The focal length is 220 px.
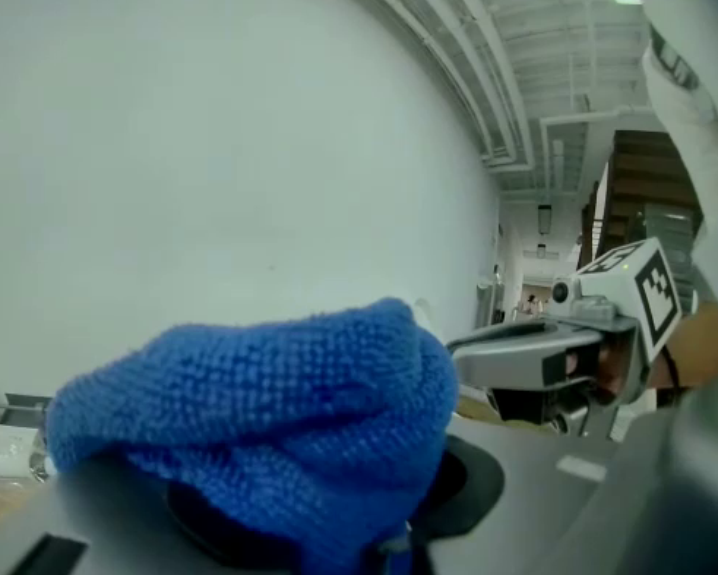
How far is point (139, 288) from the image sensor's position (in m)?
0.348

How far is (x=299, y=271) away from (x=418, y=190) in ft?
2.788

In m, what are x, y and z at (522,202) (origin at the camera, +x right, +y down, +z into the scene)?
(2.569, -1.316, 2.998)

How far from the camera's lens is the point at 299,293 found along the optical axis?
0.661 meters

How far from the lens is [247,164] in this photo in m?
0.505

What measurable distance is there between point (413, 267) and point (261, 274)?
31.84 inches

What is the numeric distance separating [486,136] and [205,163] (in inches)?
90.64

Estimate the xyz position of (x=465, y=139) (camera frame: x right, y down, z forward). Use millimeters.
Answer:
(979, -1310, 1712)

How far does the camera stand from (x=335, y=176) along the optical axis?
72.8cm

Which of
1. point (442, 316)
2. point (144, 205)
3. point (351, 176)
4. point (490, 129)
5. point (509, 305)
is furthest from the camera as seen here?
point (509, 305)

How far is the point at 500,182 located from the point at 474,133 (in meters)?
1.200

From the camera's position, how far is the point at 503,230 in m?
3.069

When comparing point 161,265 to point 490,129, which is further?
point 490,129

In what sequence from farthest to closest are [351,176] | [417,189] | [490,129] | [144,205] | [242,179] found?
1. [490,129]
2. [417,189]
3. [351,176]
4. [242,179]
5. [144,205]

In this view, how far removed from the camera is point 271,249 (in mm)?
582

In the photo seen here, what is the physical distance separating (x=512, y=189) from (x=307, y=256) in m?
3.524

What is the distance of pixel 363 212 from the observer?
2.773ft

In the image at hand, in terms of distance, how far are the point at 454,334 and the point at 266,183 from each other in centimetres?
174.3

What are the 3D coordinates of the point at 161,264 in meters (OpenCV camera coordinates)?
(-0.442, -0.058, 0.381)

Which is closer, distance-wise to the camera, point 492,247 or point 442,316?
point 442,316

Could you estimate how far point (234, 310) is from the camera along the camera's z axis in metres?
0.517

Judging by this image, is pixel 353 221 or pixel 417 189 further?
pixel 417 189

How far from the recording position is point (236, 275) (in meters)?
0.515
